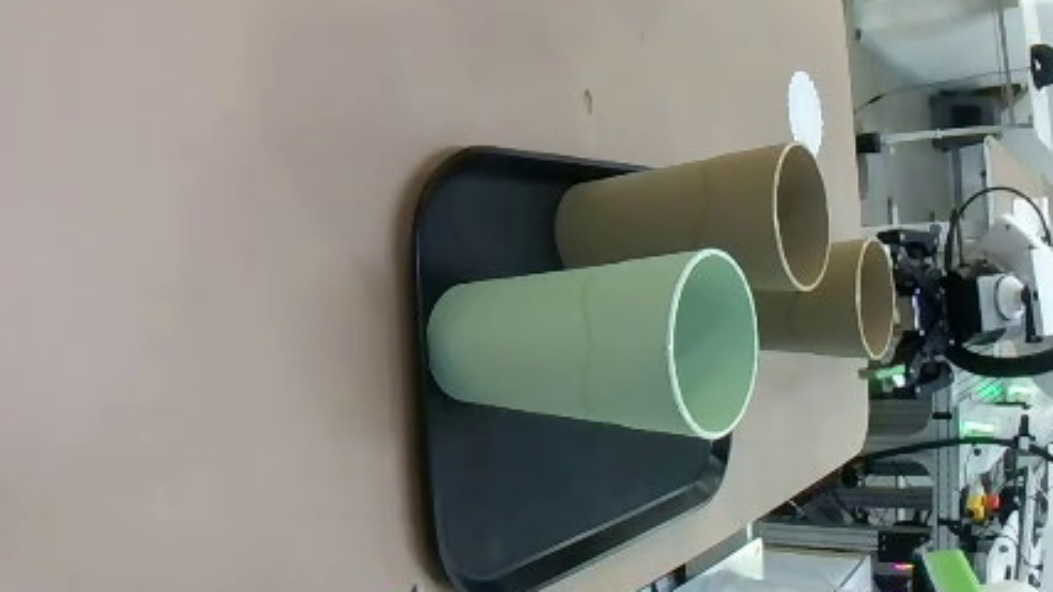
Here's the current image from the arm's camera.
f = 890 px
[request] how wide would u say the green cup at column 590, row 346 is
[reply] 7.3 cm
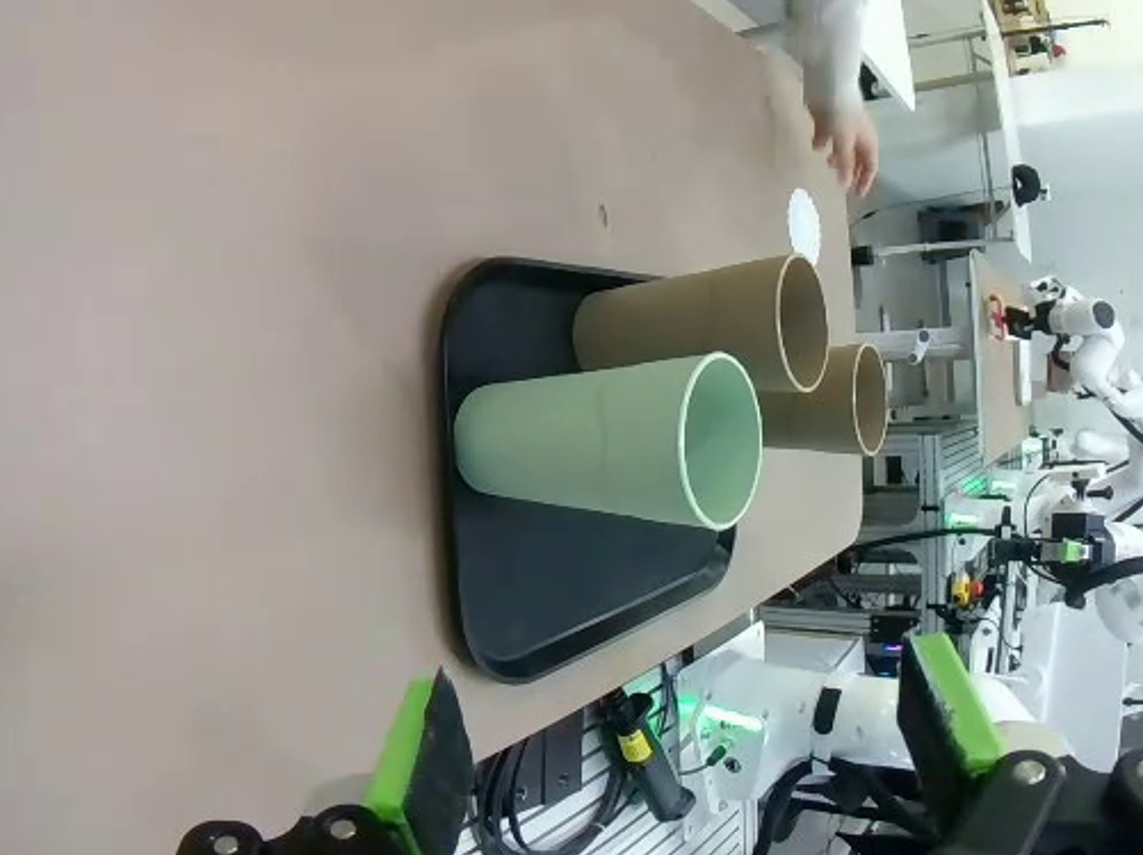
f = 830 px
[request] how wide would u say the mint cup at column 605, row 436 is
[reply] 7.3 cm
